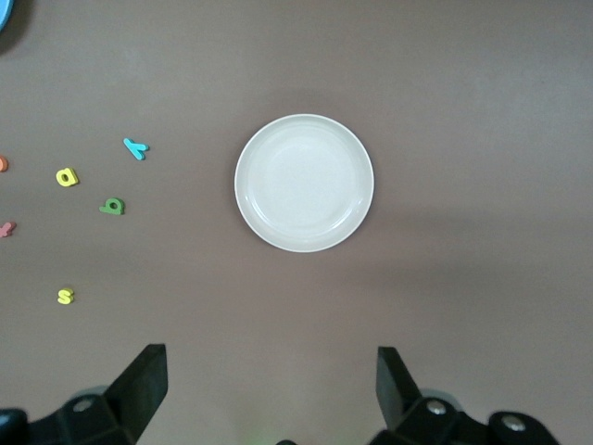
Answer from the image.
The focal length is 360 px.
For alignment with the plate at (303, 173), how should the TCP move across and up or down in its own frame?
right: 21 mm; up: 90 mm
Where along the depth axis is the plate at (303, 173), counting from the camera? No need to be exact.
525 mm
